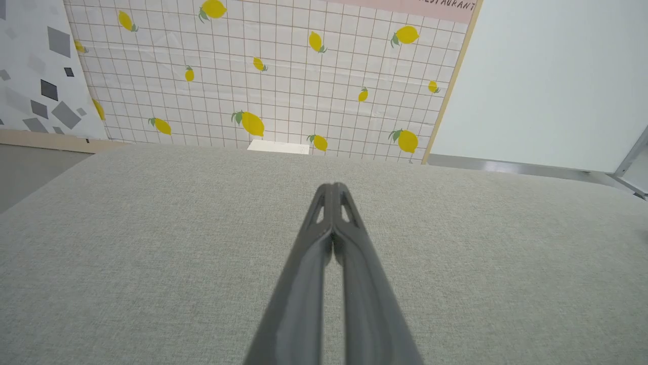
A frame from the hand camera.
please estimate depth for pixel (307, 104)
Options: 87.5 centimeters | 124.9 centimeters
87.5 centimeters
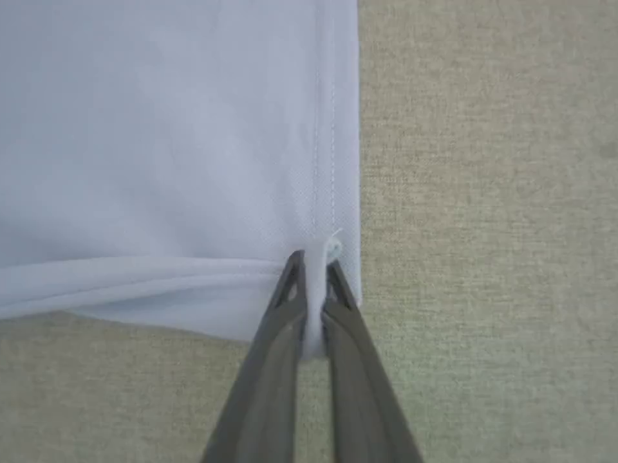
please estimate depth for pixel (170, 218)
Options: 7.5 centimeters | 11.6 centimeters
11.6 centimeters
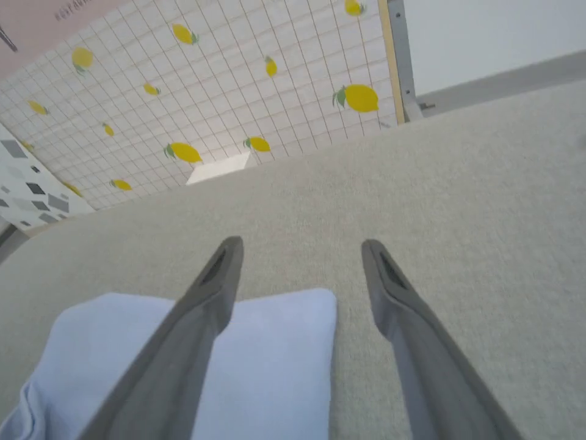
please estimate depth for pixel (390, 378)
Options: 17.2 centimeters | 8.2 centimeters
17.2 centimeters
